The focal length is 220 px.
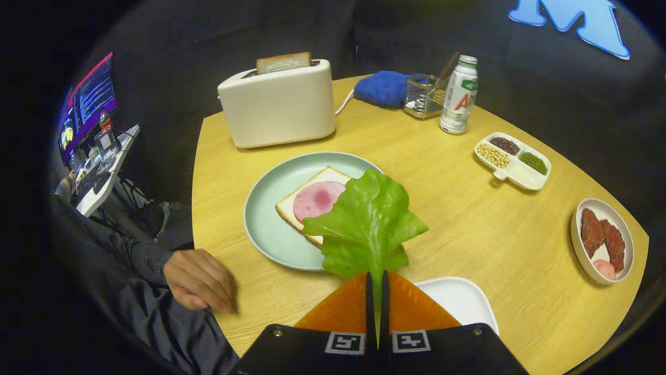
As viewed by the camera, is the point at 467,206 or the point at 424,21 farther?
the point at 424,21

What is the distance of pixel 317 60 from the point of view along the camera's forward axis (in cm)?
38.2

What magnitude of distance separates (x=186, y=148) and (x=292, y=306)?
1.133 metres

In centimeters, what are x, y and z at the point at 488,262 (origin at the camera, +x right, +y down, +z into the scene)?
(18.1, 10.6, 20.5)

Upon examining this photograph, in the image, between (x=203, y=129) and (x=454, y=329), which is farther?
(x=203, y=129)

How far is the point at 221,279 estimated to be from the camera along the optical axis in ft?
0.673

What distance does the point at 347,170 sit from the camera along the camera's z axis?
0.334 m

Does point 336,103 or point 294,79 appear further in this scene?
point 336,103

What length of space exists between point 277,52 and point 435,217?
104.5 cm

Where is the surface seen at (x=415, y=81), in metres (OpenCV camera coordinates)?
(0.191, -0.301, 0.461)

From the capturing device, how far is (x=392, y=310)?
9.0 cm

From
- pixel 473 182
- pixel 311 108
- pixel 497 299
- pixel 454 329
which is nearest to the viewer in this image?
pixel 454 329

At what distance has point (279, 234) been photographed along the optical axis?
0.269m

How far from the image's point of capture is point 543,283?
15.8cm

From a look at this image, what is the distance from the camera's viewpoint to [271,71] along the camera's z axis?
373 mm

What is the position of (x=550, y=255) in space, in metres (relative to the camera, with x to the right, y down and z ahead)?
(0.293, 0.114, 0.183)

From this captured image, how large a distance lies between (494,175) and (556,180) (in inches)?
7.86

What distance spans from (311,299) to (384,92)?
1.697 ft

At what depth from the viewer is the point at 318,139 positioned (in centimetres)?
44.2

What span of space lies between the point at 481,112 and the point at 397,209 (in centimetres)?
58.5

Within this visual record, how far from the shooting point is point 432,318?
0.077m

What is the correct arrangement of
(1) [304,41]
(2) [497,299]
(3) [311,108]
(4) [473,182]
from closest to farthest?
(2) [497,299], (4) [473,182], (3) [311,108], (1) [304,41]

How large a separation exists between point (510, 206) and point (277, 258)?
0.340 metres
